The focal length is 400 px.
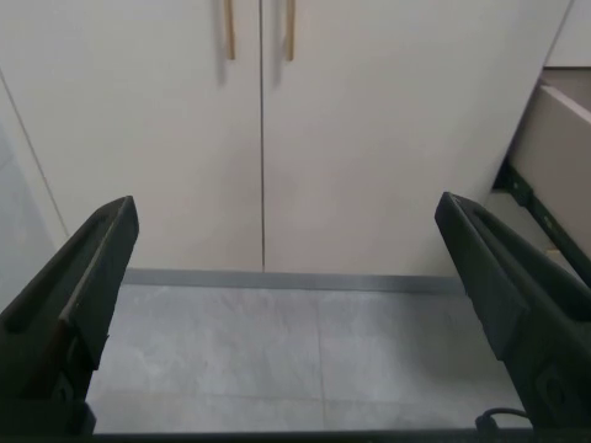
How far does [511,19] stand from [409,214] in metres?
0.366

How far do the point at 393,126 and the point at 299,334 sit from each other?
506mm

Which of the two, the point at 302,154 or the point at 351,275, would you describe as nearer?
the point at 302,154

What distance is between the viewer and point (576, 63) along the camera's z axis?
63.1 cm

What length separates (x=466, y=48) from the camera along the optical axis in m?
0.610

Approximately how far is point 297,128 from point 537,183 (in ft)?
1.298

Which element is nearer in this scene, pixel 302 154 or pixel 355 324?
pixel 302 154

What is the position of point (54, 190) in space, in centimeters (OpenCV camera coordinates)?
(-47.4, -6.2, 74.3)

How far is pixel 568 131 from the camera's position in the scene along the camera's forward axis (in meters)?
0.599

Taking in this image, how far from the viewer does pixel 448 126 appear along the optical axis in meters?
0.691

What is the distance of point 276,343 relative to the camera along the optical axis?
2.956ft

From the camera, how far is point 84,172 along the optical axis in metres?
0.722

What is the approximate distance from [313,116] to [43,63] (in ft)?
1.435

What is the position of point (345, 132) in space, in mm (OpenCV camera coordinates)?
(83, -152, 693)

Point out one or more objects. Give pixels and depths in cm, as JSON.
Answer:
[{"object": "cabinet doors", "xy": [361, 123], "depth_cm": 68.4}]

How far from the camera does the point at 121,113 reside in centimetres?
65.2

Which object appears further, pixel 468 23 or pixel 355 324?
pixel 355 324

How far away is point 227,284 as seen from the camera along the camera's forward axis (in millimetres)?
1015
